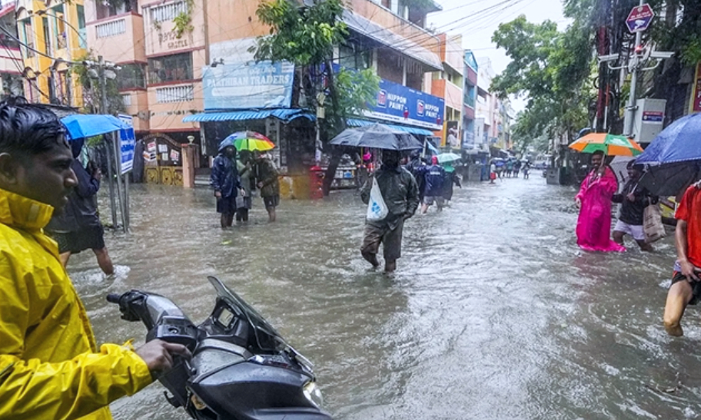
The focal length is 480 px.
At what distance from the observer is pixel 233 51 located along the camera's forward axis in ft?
59.1

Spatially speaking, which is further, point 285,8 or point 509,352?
point 285,8

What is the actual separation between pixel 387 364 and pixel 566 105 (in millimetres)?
23287

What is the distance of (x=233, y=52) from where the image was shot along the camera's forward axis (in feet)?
59.1

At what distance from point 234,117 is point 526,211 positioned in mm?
10218

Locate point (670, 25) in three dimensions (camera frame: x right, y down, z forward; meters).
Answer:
(6.79, -3.90, 10.27)

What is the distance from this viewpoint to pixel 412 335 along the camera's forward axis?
430cm

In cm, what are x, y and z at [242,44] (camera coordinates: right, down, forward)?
(-391, -597, 1772)

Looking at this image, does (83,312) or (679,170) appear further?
(679,170)

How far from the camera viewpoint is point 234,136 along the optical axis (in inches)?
412

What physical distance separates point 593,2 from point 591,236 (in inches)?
322

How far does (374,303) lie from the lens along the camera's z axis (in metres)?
5.17

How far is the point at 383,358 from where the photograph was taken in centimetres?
383

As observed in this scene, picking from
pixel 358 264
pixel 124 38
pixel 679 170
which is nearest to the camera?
pixel 679 170

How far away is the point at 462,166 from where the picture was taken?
95.7 feet

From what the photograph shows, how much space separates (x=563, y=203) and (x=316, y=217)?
963 cm

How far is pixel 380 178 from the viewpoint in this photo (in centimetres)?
601

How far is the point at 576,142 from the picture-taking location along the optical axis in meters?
8.04

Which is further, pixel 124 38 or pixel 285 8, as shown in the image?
pixel 124 38

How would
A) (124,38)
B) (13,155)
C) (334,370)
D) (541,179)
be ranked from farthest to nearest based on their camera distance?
(541,179), (124,38), (334,370), (13,155)

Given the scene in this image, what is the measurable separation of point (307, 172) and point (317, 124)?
5.90 feet

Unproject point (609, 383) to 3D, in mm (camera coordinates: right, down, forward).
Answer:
(1877, 1257, 3406)

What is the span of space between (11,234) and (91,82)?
71.0ft
